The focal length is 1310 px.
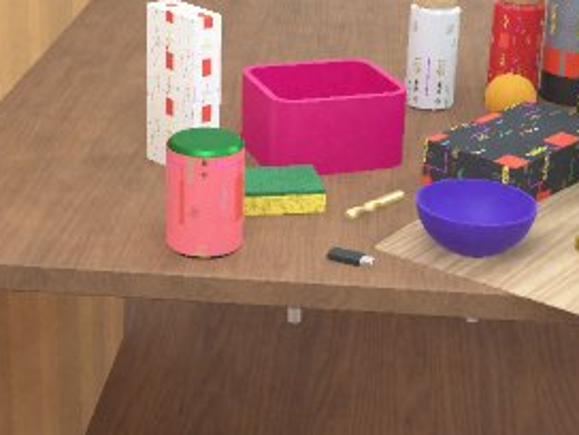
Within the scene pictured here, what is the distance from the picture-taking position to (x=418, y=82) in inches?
65.48

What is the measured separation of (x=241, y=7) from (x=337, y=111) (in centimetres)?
75.5

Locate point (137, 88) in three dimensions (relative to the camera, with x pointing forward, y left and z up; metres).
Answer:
(1.726, 0.201, 0.170)

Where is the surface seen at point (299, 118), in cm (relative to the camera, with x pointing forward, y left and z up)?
(142.4, -1.1, 10.8)

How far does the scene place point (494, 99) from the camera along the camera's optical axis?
162.6 cm

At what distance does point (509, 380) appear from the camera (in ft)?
8.42

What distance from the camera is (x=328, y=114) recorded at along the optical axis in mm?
1434

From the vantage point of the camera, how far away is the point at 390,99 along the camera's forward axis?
1454mm

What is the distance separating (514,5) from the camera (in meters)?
1.67

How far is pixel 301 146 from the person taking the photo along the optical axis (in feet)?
4.72

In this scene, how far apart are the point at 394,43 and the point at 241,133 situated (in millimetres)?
513

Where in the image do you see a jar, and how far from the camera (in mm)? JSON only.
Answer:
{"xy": [518, 33], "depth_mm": 1673}

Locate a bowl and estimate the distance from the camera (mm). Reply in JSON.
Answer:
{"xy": [475, 207], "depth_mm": 1332}

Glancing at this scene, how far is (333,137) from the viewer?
1448 millimetres

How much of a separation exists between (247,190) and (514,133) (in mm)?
322

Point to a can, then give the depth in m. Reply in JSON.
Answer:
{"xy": [205, 192], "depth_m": 1.219}
